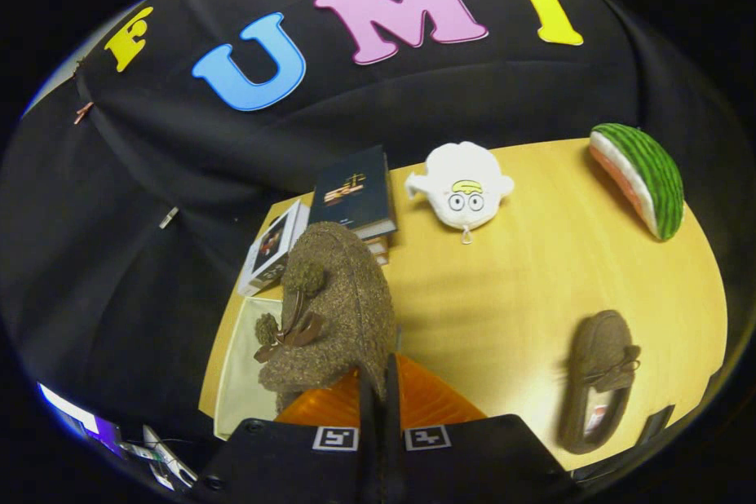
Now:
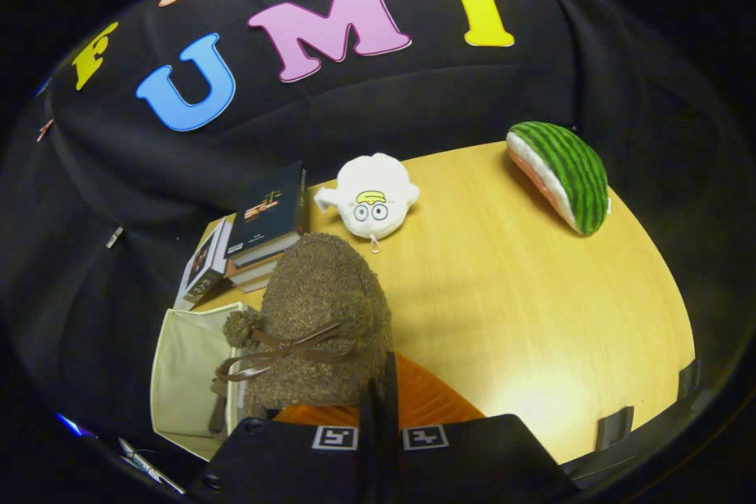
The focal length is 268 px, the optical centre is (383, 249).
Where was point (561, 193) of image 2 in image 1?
[647, 198]
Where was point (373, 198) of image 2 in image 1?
[470, 188]
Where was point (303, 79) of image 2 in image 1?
[379, 62]
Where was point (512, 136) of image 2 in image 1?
[598, 136]
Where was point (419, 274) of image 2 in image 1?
[512, 269]
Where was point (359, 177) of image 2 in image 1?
[447, 165]
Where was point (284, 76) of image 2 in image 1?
[358, 58]
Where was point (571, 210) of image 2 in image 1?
[654, 215]
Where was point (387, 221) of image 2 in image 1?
[483, 212]
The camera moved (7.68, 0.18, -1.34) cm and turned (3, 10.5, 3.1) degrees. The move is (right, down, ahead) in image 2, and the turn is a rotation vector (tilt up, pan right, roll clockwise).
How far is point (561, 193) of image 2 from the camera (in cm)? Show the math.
In image 1: (647, 198)
Lens distortion: too large to triangulate
Estimated depth: about 35.0 cm
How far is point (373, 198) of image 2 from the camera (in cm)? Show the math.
In image 1: (470, 188)
Lens distortion: too large to triangulate
Estimated depth: about 46.8 cm
